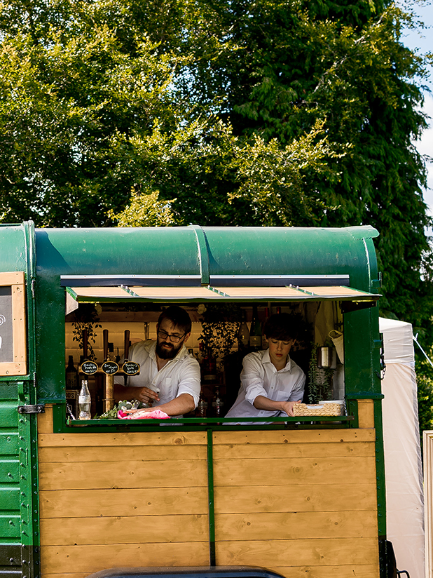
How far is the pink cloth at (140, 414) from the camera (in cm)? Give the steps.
Edge pixels: (117, 414), (167, 413)
True size ≈ 33.9 cm
Size in the image = √((167 − 117)² + (414 − 413)²) = 50 px
Focal length ≈ 870 px
Depth = focal length × true size / size in the image = 870 × 33.9 / 50 = 589.9 cm
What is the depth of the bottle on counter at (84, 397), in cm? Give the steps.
Edge pixels: (84, 379), (84, 420)
True size ≈ 28.9 cm
Size in the image = 420 − 379 = 41 px
Depth = focal length × true size / size in the image = 870 × 28.9 / 41 = 613.2 cm
